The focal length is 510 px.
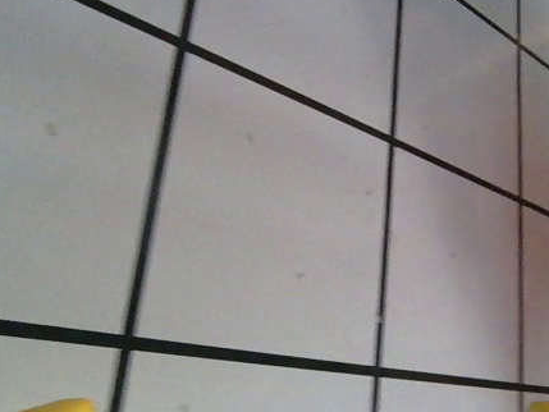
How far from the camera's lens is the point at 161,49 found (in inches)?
6.81

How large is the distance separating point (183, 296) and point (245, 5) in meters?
0.111

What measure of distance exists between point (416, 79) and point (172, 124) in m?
0.130

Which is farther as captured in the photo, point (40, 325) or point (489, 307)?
point (489, 307)

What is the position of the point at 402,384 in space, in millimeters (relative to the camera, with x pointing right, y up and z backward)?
(53, -73, -201)

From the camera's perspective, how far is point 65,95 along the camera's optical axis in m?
0.153

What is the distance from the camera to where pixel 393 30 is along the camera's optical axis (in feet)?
0.791

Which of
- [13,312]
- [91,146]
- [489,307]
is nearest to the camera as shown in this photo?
[13,312]

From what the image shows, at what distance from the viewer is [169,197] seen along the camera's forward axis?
6.44 inches

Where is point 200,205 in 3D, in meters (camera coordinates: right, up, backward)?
(-0.024, 0.000, -0.169)

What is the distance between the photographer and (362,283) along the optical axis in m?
0.200

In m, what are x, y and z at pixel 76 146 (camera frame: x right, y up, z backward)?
(-0.057, 0.017, -0.151)

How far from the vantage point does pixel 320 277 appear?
189mm

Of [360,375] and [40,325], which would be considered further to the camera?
[360,375]

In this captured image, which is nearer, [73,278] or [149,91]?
[73,278]

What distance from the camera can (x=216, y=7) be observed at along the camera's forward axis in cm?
18.9

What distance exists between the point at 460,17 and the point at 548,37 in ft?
0.315

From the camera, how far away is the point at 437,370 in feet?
0.698

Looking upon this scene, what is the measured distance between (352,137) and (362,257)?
5.0 centimetres

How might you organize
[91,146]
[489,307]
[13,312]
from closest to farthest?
1. [13,312]
2. [91,146]
3. [489,307]

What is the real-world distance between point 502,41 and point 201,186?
0.717 feet

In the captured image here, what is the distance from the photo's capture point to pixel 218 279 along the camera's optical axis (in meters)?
0.167

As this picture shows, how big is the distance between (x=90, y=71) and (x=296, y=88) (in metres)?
0.077
